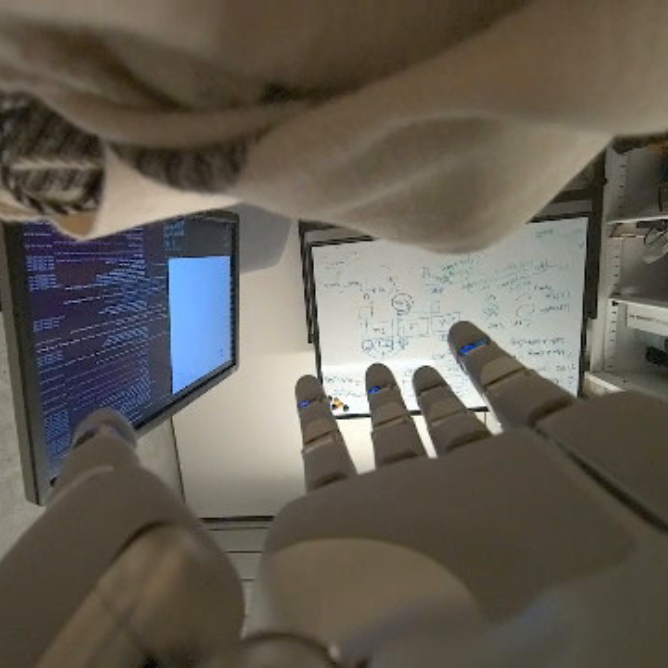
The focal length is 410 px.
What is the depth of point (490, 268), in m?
1.781
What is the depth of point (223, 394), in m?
2.357
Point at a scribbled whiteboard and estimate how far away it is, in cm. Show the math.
Location: (442, 295)
Edges: (318, 336), (581, 307)
Size in pixels = sqrt((581 - 318)**2 + (336 - 307)**2) = 265 px
Actual size ~ 114.8 cm
Distance = focal length * actual size / size in pixels = 410 * 114.8 / 265 = 177.6 cm
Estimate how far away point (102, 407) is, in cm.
62.8
